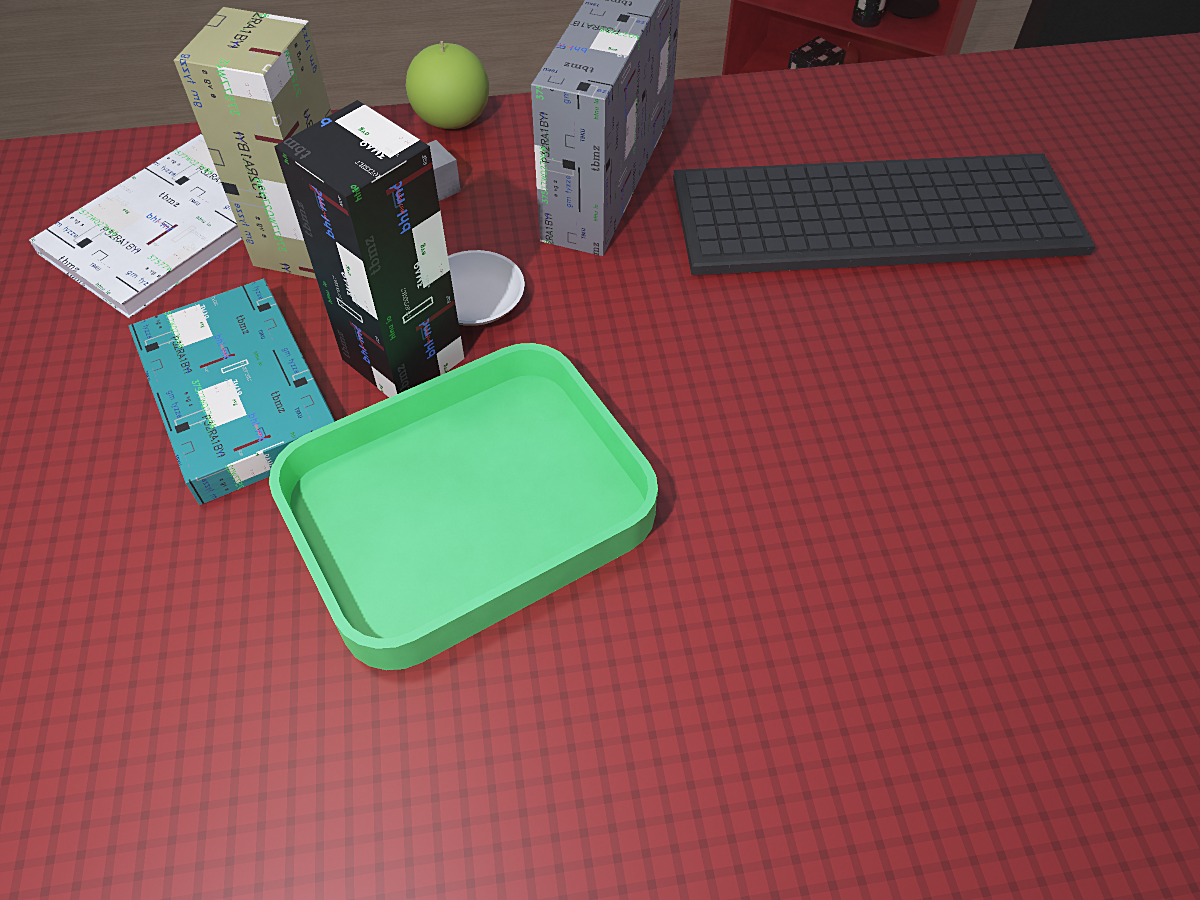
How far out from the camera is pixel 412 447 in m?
0.721

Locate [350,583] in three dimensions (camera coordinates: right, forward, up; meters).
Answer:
(-0.170, 0.654, -0.091)

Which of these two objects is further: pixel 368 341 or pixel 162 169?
pixel 162 169

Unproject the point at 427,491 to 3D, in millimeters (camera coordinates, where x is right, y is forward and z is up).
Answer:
(-126, 698, -30)

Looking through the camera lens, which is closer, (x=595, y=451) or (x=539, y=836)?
(x=539, y=836)

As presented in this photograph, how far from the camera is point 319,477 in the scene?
0.704 metres

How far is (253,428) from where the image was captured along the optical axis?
69.6 cm

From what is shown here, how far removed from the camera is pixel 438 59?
2.942ft

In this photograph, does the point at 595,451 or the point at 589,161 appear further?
the point at 589,161

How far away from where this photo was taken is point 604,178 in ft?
2.558

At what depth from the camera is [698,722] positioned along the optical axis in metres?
0.602

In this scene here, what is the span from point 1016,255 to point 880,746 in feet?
1.561

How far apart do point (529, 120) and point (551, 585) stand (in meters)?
0.530

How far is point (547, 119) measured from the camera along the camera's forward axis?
0.751 m

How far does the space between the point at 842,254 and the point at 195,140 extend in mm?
615

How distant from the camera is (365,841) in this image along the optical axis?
0.559m

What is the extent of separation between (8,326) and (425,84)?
0.419 m
